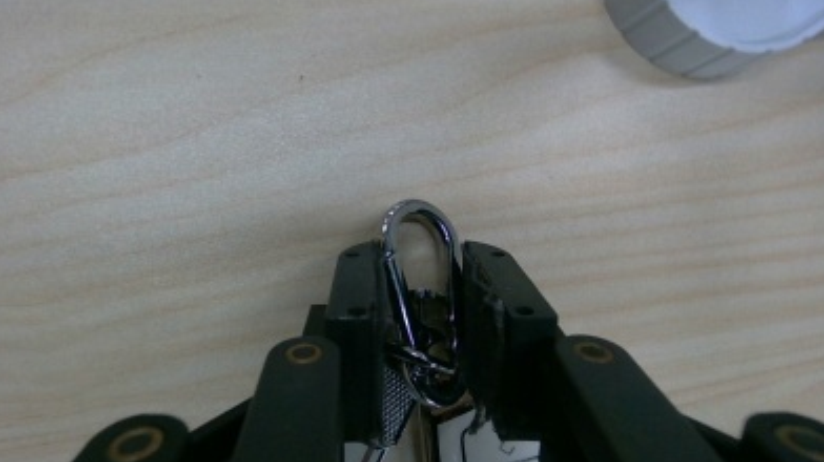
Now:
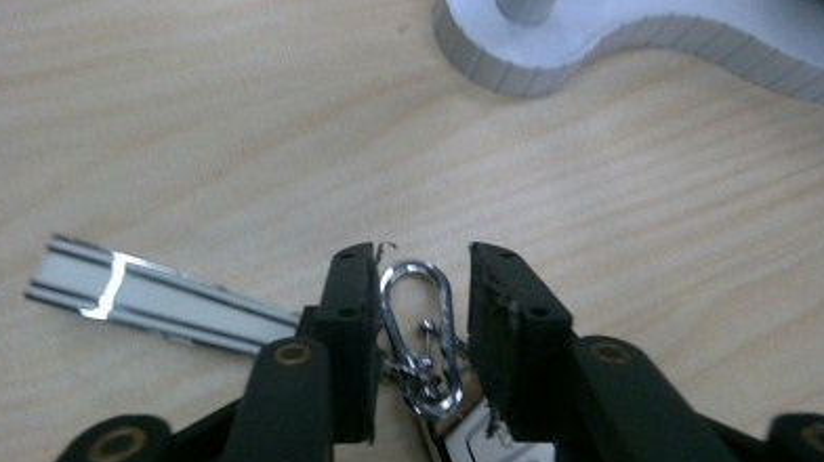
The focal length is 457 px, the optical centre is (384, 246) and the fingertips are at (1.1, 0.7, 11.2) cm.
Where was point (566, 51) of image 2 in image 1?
[777, 31]
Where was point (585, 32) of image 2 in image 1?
[812, 8]
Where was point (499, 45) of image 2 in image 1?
[686, 7]
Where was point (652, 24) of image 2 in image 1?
out of view
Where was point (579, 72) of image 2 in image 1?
[773, 61]
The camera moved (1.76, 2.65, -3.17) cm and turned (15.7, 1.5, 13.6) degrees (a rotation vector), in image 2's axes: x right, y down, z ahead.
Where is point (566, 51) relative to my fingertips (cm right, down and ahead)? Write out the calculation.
Same point in image 1: (777, 31)
Lens distortion: small
With the camera's turn undone = (777, 31) rotated by (-15.7, -1.5, -13.6) degrees = (678, 99)
Disparity in x = 678 - 566 = 112 px
Pixels from centre = 678 - 384 = 294 px
Depth = (focal length * move right - pixels from centre * move ahead) / disparity = (457 * 1.76 - 294 * (-3.17)) / 112 = (804.32 - (-931.98)) / 112 = 1736.3 / 112 = 15.5 cm
Right of the camera = (x - centre x) * depth / focal length = (566 - 384) * 15.5 / 457 = 6.2 cm
Down from the camera = (y - centre y) * depth / focal length = (51 - 246) * 15.5 / 457 = -6.6 cm
Offset = (right, down, depth) - fingertips = (6.2, -6.6, 15.5) - (1.1, 0.7, 11.2) = (5.1, -7.3, 4.3) cm
Between the fingers? no
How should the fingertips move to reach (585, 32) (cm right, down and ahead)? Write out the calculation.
Same point in image 1: (812, 8)
Lens distortion: small
With the camera's turn undone = (812, 8) rotated by (-15.7, -1.5, -13.6) degrees = (698, 76)
Disparity in x = 698 - 585 = 113 px
Pixels from centre = 698 - 384 = 314 px
Depth = (focal length * move right - pixels from centre * move ahead) / disparity = (457 * 1.76 - 314 * (-3.17)) / 113 = (804.32 - (-995.38)) / 113 = 1799.7 / 113 = 15.9 cm
Right of the camera ≈ 7.1 cm
Down from the camera ≈ -7.6 cm
Offset = (right, down, depth) - fingertips = (7.1, -7.6, 15.9) - (1.1, 0.7, 11.2) = (6.0, -8.3, 4.7) cm
Between the fingers? no
